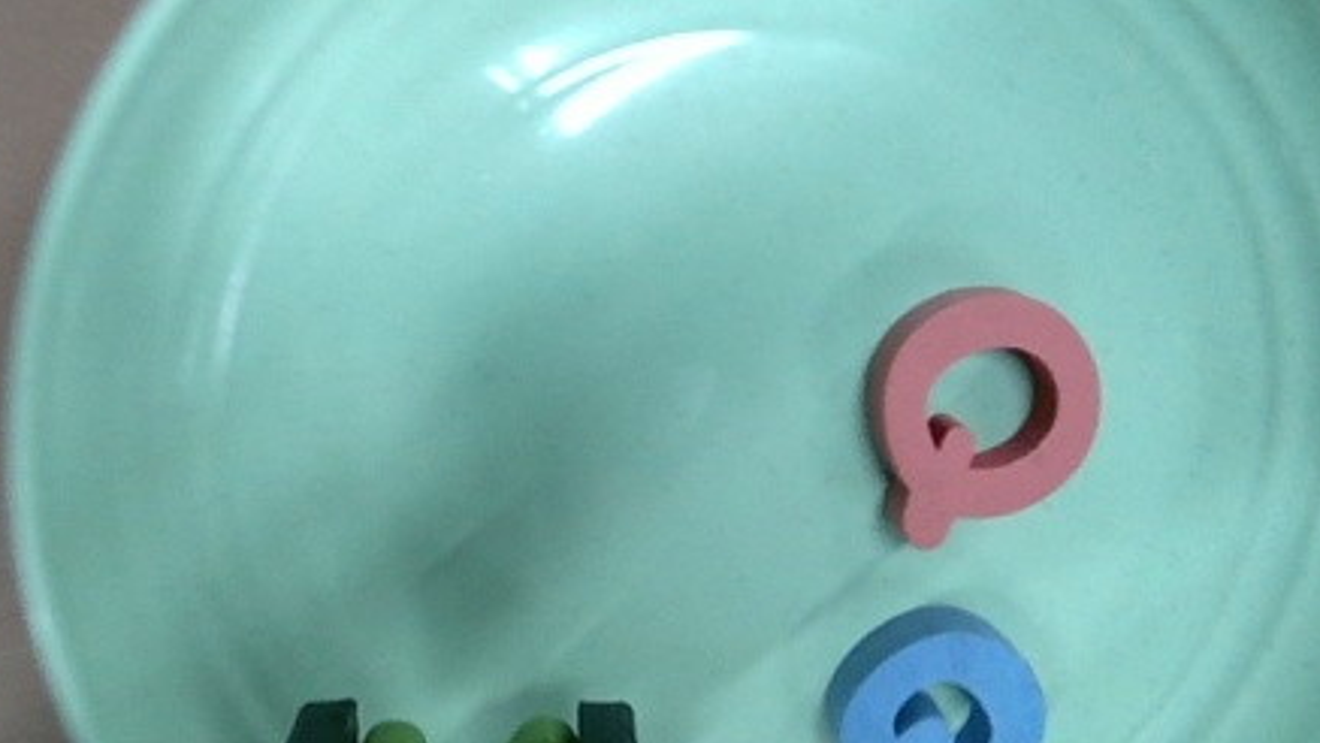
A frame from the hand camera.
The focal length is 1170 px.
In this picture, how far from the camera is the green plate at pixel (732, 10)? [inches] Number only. 6.3
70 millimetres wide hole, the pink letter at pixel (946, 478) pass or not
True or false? true
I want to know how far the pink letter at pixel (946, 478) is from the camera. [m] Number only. 0.169
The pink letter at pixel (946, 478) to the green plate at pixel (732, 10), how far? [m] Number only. 0.073
